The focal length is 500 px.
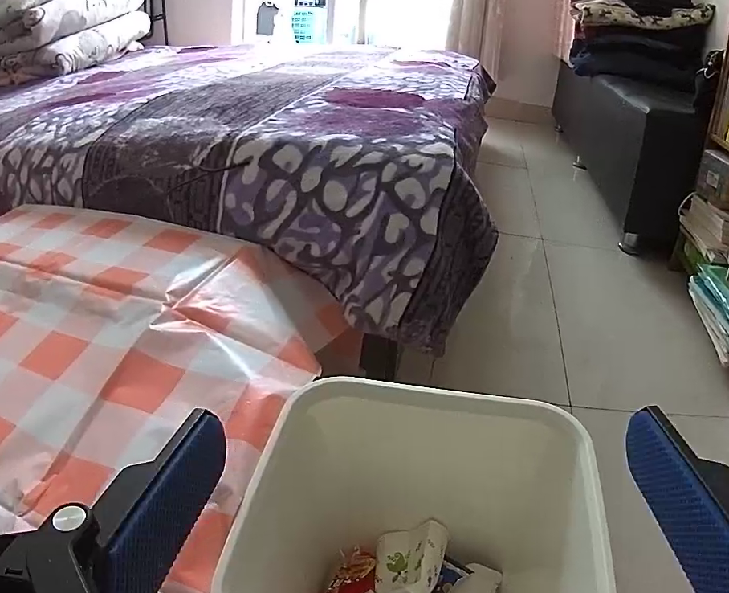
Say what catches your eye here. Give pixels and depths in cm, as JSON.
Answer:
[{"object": "table", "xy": [12, 332], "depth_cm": 40.4}, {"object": "bin", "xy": [578, 557], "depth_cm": 27.4}]

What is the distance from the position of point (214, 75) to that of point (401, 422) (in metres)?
1.05

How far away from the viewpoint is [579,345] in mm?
834

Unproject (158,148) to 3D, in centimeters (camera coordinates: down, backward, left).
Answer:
(-20.2, -63.2, 29.4)

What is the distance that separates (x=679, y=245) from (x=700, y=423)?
21.72 inches

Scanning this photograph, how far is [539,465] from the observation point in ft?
1.19

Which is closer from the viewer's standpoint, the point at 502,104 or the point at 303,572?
the point at 303,572

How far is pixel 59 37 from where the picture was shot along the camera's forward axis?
4.660 feet

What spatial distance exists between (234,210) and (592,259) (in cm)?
87.2

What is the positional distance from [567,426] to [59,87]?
168.7 centimetres

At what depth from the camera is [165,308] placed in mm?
436

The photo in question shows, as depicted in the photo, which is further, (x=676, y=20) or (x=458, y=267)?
(x=676, y=20)

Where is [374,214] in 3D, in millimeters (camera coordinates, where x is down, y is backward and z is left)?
(-93, -558, -11)

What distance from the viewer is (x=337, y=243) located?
0.57 m

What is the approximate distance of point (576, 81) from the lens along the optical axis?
1.68m

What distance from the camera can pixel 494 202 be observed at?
1.40 m

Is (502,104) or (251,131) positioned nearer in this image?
(251,131)

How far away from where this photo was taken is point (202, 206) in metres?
0.62
